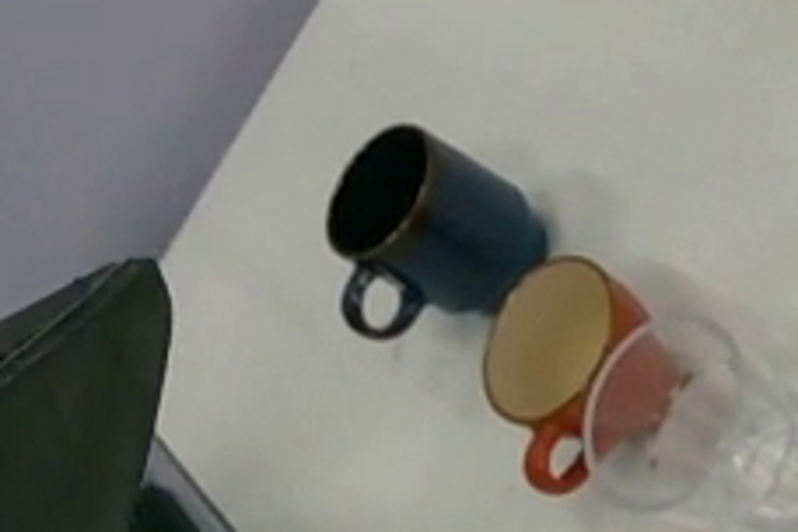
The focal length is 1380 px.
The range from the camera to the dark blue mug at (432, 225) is 56 cm.
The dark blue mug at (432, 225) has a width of 9 cm.
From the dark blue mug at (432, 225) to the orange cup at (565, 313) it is 8 cm.
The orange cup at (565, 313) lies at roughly 50 cm from the camera.
